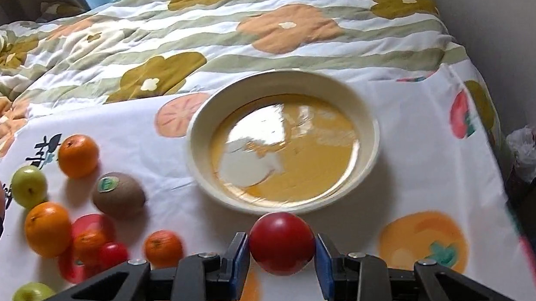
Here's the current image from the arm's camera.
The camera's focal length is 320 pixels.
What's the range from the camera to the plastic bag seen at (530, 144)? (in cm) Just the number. 62.6
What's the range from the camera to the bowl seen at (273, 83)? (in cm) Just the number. 38.5
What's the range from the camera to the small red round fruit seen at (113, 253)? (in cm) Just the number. 26.0
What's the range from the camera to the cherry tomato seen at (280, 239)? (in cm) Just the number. 12.7
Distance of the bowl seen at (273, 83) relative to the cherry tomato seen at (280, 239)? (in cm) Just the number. 28.8
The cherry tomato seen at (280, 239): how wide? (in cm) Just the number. 2.6
